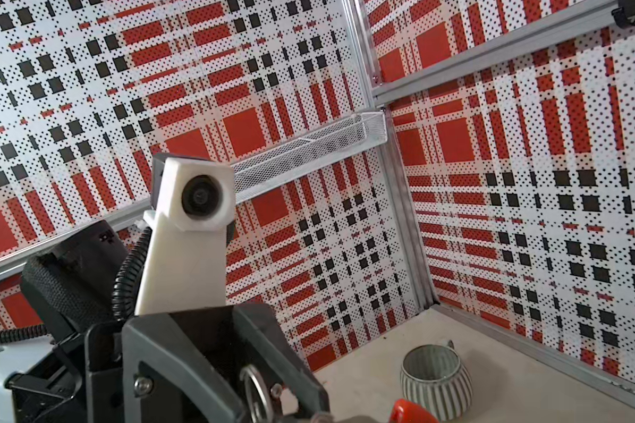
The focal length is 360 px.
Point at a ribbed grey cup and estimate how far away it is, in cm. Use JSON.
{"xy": [434, 381], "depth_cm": 50.6}
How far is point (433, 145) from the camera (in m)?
0.680
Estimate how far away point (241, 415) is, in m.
0.122
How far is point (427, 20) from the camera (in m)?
0.582
